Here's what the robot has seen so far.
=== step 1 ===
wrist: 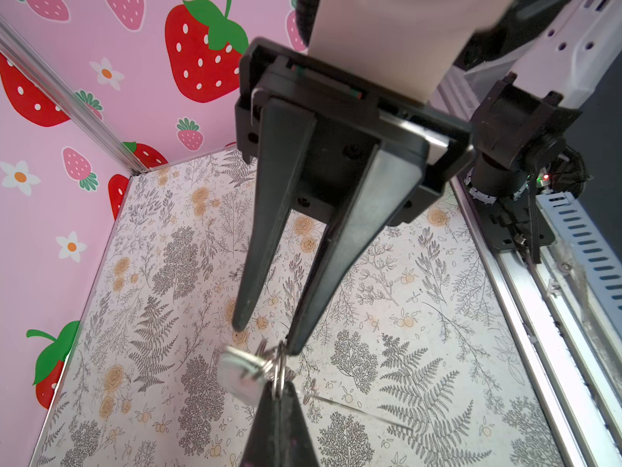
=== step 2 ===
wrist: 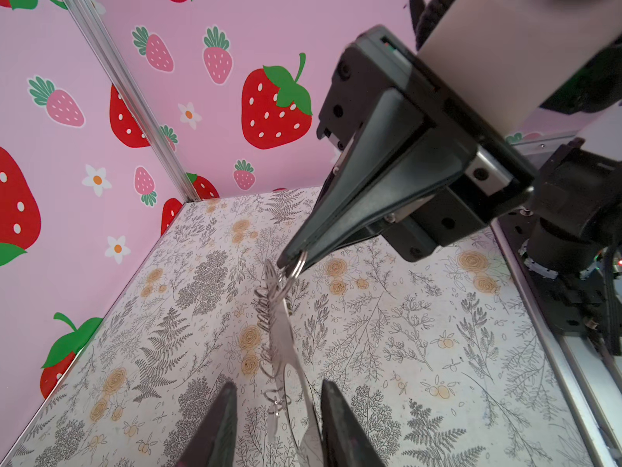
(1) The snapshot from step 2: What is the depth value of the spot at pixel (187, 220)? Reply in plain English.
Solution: I'd estimate 684mm.
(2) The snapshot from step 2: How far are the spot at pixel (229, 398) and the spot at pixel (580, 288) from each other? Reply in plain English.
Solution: Somewhere around 442mm.
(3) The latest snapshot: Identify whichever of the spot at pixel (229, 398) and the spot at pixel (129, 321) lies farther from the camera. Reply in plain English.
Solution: Looks like the spot at pixel (129, 321).
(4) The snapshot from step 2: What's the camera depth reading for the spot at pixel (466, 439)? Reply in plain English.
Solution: Looks like 278mm.
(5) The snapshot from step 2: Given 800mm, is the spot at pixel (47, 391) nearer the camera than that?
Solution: Yep.
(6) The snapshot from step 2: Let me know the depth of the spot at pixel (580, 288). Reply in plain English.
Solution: The camera is 353mm from the spot at pixel (580, 288).
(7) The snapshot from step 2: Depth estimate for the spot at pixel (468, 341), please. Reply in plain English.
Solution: 344mm.
